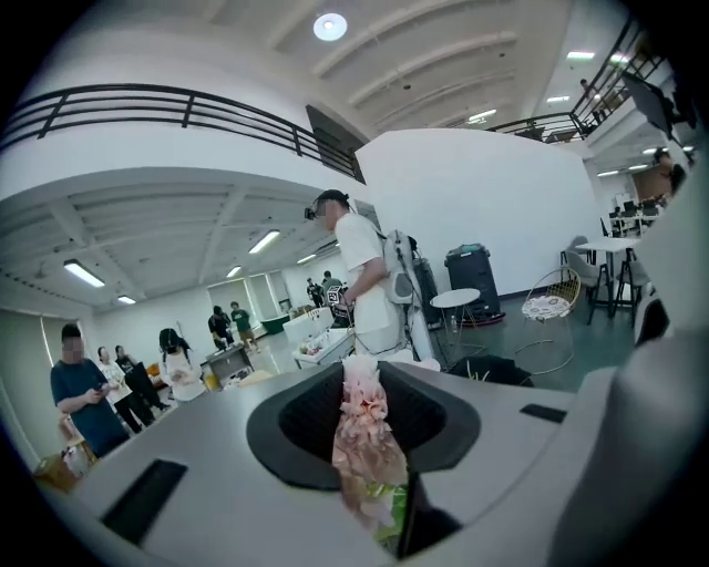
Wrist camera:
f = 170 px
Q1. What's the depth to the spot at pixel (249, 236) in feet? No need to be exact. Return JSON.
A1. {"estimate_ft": 10}

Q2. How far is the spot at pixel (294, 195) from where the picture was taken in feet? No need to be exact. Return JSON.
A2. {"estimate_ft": 8}

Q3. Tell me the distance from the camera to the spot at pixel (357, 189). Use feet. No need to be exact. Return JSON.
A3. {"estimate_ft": 9}

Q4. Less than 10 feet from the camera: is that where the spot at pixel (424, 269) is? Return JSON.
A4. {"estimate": true}

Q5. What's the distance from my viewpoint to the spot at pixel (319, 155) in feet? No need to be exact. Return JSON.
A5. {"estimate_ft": 8}

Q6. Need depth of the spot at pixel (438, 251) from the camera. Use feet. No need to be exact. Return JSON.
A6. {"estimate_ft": 9}

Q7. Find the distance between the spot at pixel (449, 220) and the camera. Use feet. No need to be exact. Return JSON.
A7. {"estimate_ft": 8}

